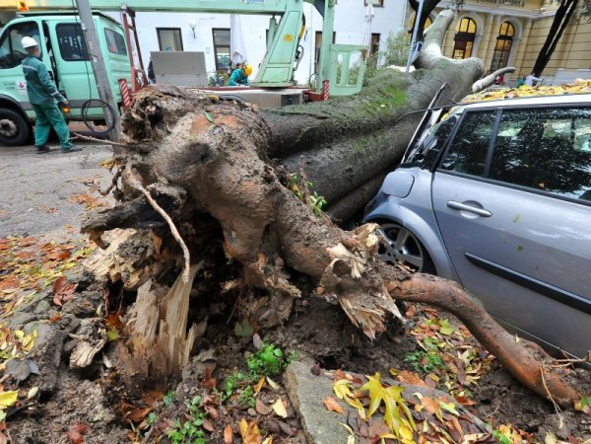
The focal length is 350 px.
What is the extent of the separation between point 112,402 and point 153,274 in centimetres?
65

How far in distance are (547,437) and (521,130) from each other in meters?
1.92

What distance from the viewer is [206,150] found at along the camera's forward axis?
4.82 ft

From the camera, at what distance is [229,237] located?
66.9 inches

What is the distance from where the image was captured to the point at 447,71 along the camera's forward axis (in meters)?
5.43

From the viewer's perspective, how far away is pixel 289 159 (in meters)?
3.23

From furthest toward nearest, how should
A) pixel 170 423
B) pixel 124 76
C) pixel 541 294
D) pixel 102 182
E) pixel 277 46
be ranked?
pixel 124 76, pixel 277 46, pixel 102 182, pixel 541 294, pixel 170 423

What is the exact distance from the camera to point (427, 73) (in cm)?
521

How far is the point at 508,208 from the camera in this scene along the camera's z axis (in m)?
2.35

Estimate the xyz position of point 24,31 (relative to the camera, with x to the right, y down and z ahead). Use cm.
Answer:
(-613, -430, 793)

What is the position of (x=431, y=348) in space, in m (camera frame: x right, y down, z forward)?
(0.91, 0.85, 2.35)

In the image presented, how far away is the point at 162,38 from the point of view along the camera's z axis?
1655 cm

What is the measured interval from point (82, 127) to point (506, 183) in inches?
468

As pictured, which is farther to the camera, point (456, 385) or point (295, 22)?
point (295, 22)

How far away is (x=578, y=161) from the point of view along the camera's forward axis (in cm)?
224

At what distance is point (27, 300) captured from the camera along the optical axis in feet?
7.61

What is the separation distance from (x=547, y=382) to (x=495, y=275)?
2.40 feet

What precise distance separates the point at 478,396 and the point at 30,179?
7019 millimetres

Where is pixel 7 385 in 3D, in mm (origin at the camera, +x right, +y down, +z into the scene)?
(-1297, 734, 1582)

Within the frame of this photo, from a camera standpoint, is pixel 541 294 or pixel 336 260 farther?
pixel 541 294

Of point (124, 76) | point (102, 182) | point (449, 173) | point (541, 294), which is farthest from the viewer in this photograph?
point (124, 76)

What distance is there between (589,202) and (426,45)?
17.4ft

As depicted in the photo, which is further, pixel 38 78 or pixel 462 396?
pixel 38 78
